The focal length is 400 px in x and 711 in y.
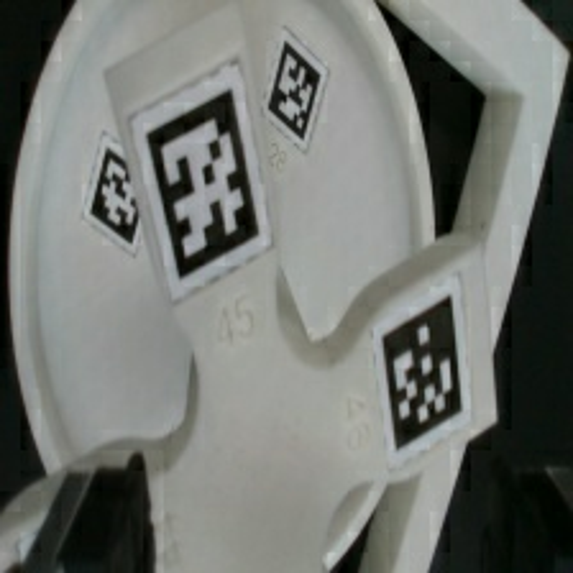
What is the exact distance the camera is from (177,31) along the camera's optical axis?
0.282 feet

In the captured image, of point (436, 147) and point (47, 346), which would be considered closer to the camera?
point (47, 346)

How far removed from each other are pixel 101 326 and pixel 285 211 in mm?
96

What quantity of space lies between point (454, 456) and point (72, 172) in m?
0.207

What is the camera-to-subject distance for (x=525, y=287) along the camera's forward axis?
252 millimetres

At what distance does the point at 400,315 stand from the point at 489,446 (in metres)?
0.196

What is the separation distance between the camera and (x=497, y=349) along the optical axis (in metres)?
0.255

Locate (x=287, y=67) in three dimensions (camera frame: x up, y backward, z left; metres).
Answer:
(0.059, -0.198, 0.001)

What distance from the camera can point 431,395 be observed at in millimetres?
110

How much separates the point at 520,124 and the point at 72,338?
0.226 metres

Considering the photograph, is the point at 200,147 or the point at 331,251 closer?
the point at 200,147

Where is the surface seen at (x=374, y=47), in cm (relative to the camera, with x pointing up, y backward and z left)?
(6.4, -19.5, -4.1)

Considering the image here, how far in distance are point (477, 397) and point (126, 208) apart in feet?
0.515

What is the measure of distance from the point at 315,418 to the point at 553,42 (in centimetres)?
17.7

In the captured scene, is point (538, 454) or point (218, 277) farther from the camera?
point (538, 454)

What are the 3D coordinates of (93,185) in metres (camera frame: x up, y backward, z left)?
(0.025, -0.188, 0.091)

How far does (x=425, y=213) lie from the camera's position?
0.210 meters

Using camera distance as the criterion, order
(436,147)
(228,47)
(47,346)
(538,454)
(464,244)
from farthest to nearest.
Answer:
(538,454), (436,147), (47,346), (464,244), (228,47)

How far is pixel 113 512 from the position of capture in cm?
6.8

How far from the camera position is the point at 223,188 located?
0.301 ft

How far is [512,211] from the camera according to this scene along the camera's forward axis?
0.205 metres

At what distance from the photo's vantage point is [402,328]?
10.6 cm

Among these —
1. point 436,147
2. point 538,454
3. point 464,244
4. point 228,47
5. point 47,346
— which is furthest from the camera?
point 538,454
